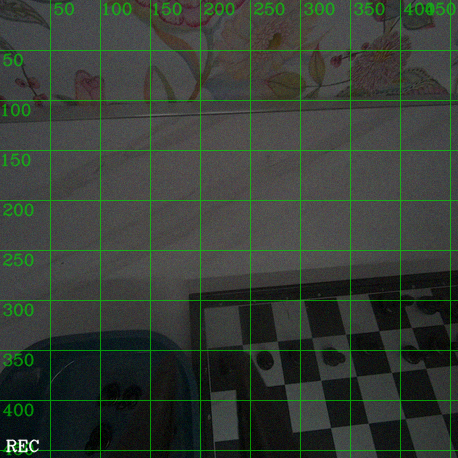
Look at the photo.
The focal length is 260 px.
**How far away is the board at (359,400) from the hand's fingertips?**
23.2 cm

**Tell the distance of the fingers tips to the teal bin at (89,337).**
16.0 cm

